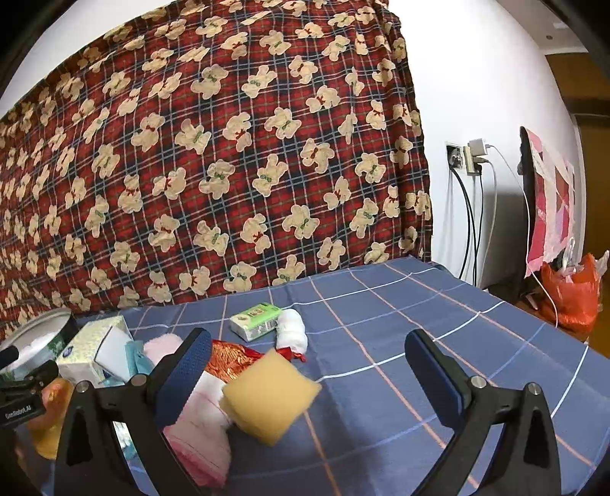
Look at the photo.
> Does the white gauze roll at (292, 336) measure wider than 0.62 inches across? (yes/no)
Yes.
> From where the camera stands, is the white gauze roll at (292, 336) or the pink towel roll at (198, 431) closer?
Going with the pink towel roll.
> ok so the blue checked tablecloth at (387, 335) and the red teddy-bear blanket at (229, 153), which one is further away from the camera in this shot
the red teddy-bear blanket
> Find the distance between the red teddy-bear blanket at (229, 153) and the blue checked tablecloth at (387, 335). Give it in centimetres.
Around 41.5 centimetres, point to point.
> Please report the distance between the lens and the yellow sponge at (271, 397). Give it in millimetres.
Maybe 154 millimetres.
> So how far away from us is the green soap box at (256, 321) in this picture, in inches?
It's about 12.3 inches away.
